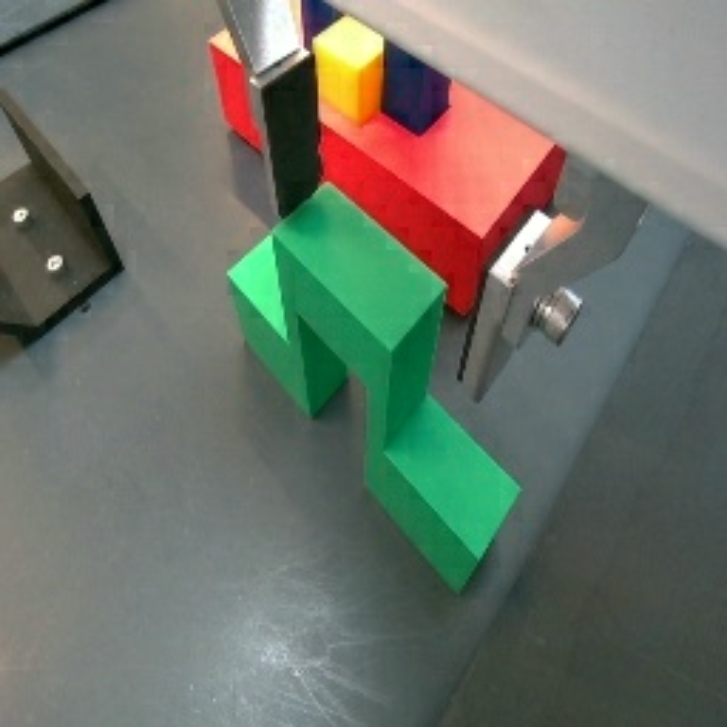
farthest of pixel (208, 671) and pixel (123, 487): Pixel (123, 487).
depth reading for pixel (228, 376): 26 centimeters.
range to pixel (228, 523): 22 centimeters.
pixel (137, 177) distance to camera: 33 centimeters.
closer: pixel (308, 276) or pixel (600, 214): Pixel (600, 214).
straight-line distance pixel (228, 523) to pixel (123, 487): 6 centimeters.
